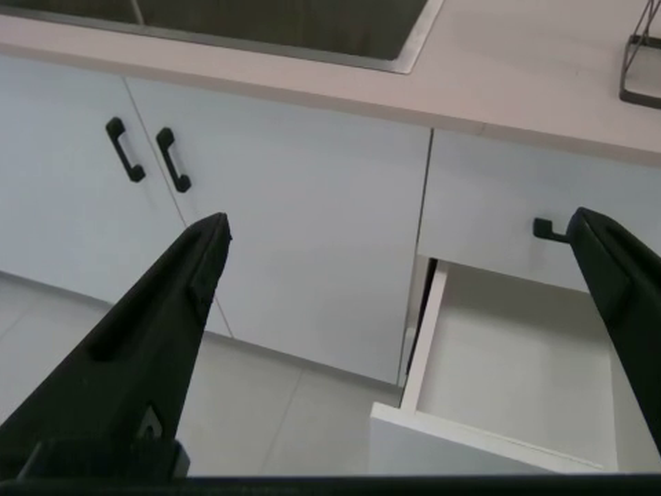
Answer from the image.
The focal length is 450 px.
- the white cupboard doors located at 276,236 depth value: 27.3 inches
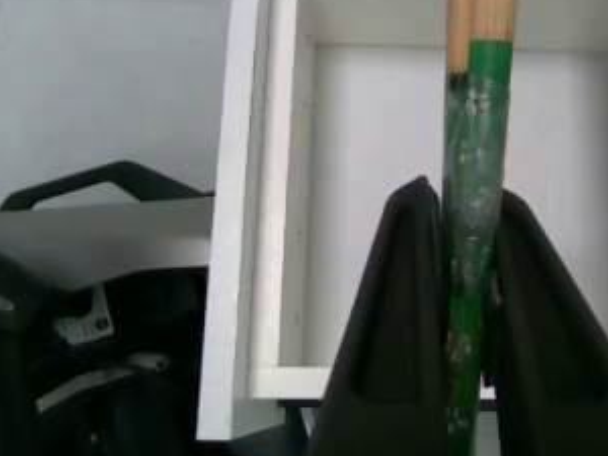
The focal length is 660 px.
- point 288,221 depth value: 17.3 inches
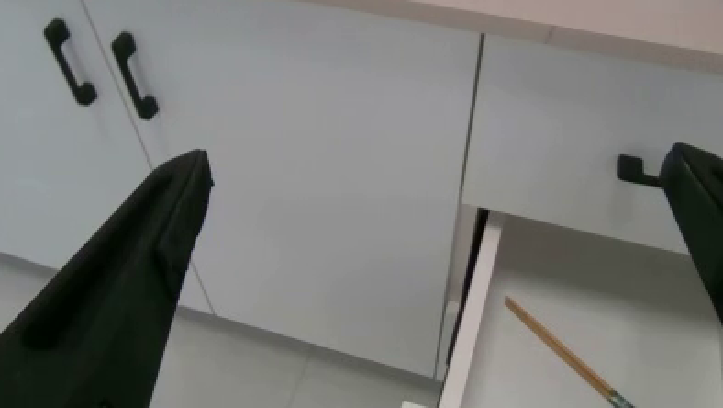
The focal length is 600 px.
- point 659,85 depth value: 17.6 inches
